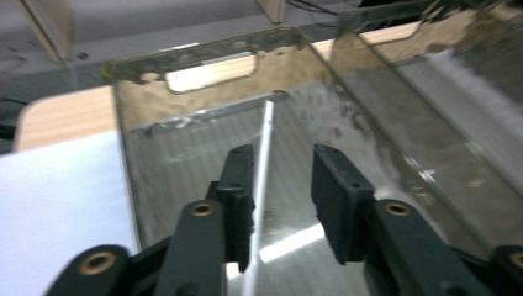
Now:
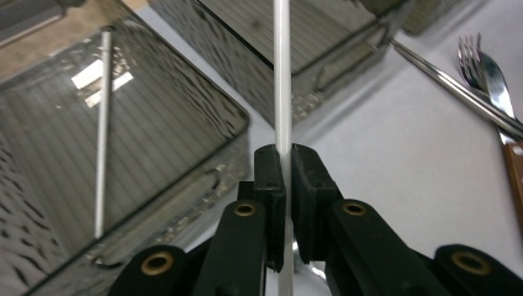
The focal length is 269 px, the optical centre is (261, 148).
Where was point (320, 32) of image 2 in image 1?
out of view
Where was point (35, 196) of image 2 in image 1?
hidden
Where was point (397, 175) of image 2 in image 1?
out of view
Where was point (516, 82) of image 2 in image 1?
out of view
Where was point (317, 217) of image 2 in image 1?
on the gripper
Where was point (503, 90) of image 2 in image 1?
out of view
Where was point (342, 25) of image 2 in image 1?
out of view
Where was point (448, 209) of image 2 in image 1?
out of view
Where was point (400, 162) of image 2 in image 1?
out of view
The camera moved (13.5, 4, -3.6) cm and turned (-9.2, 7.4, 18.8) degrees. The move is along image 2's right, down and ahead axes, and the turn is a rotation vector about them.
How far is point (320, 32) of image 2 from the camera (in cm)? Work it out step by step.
Same point in image 1: out of view, so can't triangulate
Depth ~ 29.8 cm
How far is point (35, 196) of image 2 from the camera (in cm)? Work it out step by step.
Same point in image 1: hidden, so can't triangulate
Depth ~ 21.7 cm
